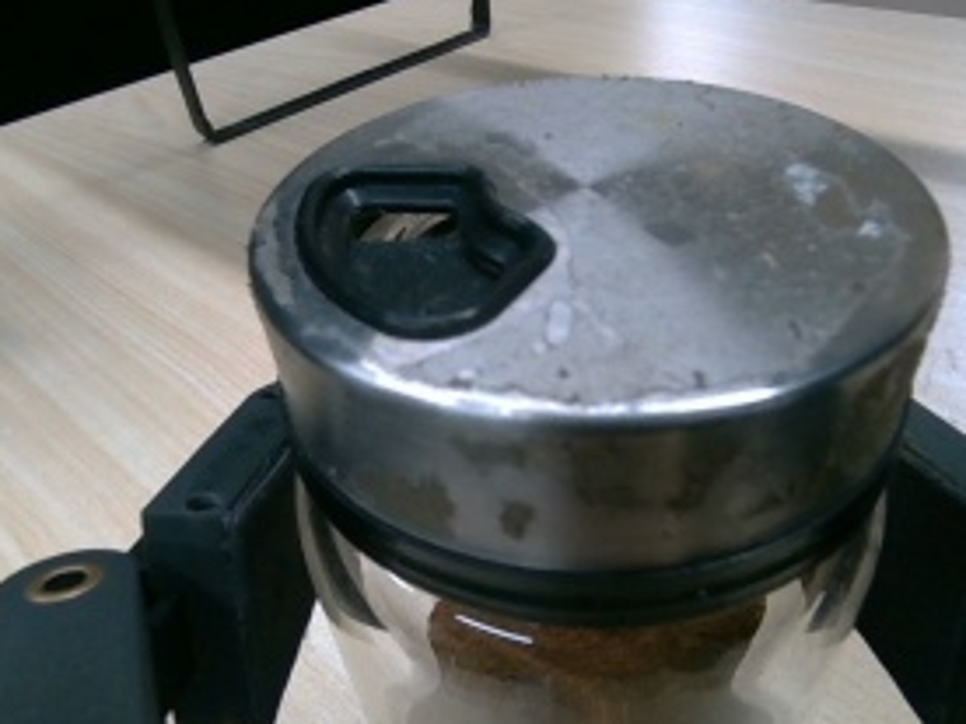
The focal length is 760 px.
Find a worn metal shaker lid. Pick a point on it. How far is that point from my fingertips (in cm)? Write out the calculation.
Where the fingertips would meet: at (562, 415), depth ≈ 11.2 cm
Worn metal shaker lid: at (600, 274), depth ≈ 4.4 cm
Forward = object depth - fingertip depth = 4.4 - 11.2 = -6.8 cm
Right of the fingertips ≈ -0.3 cm
Down from the fingertips ≈ -1.2 cm
Straight-line distance = √(forward² + right² + down²) = √((-6.8)² + (-0.3)² + (-1.2)²) = 6.9 cm
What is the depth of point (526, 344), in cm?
4.0
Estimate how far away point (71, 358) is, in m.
0.23
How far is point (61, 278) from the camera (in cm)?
27.3
